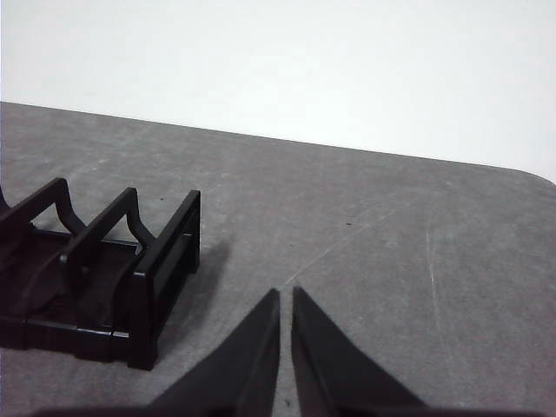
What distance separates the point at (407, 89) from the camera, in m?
Close to 0.681 meters.
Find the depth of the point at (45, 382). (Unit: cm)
I'd estimate 24.2 centimeters.
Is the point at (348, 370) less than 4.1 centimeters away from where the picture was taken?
no
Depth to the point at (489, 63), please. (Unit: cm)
Around 65.5 centimeters.
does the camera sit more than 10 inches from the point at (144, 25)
yes
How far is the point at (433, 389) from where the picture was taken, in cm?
About 27.3 centimeters.
